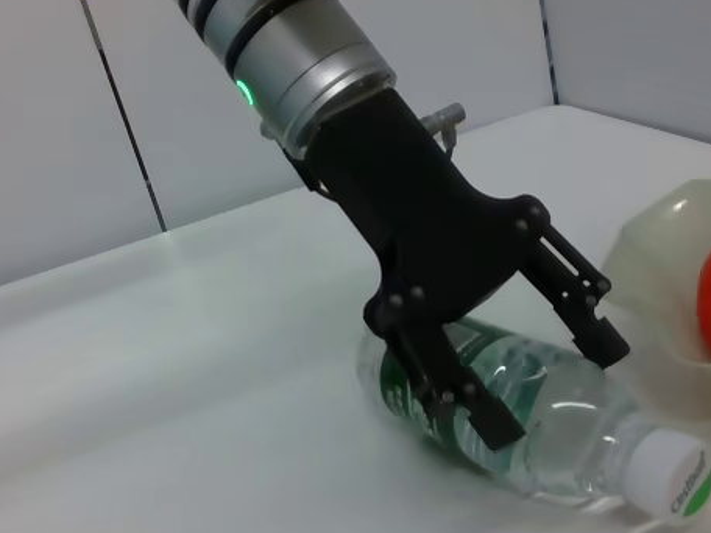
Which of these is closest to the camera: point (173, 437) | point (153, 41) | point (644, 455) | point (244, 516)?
point (644, 455)

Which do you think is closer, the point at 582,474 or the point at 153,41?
the point at 582,474

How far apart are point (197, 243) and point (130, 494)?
1.222ft

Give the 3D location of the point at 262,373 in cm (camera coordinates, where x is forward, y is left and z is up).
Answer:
(57.6, 5.7, -6.6)

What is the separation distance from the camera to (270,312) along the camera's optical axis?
659 mm

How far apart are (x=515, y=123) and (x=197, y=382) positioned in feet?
1.571

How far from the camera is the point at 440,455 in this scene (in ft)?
1.485

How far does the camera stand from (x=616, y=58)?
83.9 centimetres

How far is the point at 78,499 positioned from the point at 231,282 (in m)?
0.262

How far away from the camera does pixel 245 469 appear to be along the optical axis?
1.578ft

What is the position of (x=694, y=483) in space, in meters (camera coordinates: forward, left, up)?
(0.352, -0.125, -0.080)

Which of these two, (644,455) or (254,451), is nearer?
(644,455)

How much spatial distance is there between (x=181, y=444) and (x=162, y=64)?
1.429ft

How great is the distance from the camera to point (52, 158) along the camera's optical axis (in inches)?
33.13

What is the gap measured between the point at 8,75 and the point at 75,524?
470 mm

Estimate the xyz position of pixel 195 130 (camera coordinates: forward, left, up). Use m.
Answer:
(0.875, 0.148, 0.126)

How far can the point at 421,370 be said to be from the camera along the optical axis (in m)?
0.359

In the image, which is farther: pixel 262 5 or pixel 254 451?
pixel 254 451

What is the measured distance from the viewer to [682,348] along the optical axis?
464 millimetres

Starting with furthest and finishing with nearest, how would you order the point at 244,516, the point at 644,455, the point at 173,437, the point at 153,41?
the point at 153,41 > the point at 173,437 > the point at 244,516 > the point at 644,455

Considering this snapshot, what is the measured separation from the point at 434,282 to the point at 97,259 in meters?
0.561

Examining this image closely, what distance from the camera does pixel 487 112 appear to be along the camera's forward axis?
949 millimetres

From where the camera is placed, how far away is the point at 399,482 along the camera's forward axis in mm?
440
